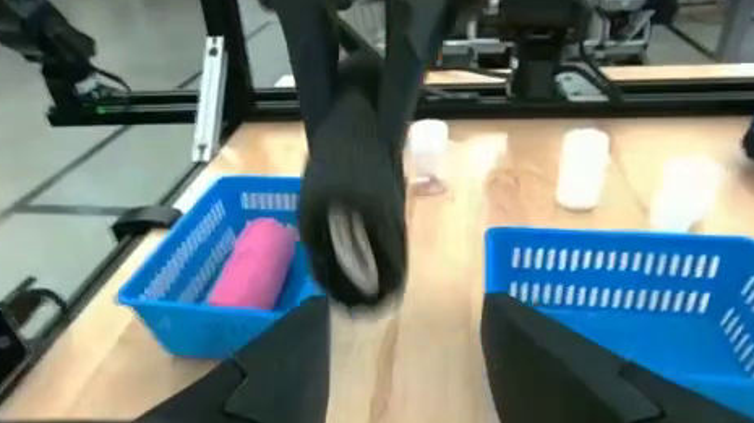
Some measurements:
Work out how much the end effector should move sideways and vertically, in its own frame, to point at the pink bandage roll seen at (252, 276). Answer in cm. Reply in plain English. Shift 7.6 cm to the left and 9.5 cm down.
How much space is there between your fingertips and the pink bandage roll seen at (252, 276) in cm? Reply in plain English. Distance from the fingertips to the pink bandage roll seen at (252, 276): 24.5 cm.
